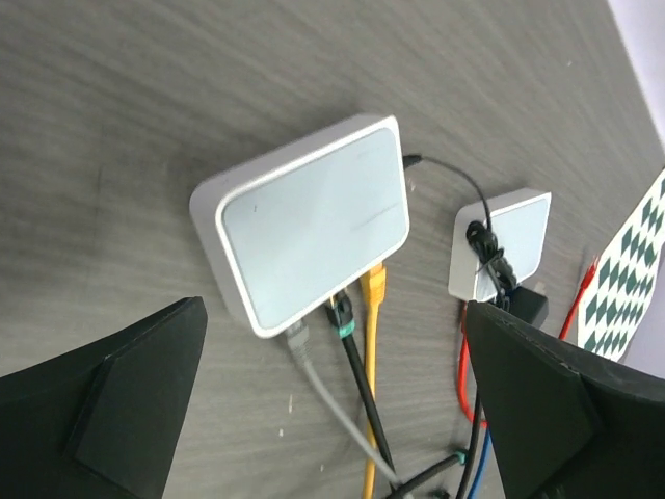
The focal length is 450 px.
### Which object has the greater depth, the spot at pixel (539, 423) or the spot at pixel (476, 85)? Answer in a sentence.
It's the spot at pixel (476, 85).

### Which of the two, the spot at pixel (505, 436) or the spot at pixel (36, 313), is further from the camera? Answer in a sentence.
The spot at pixel (36, 313) is farther.

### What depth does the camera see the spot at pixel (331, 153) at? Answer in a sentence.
I'd estimate 19.1 centimeters.

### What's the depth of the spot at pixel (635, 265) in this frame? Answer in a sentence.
The camera is 69.4 centimeters from the spot at pixel (635, 265).

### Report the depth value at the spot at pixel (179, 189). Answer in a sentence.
The spot at pixel (179, 189) sits about 17.4 centimeters away.

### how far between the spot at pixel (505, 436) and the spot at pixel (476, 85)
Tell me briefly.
About 23.6 centimeters apart.

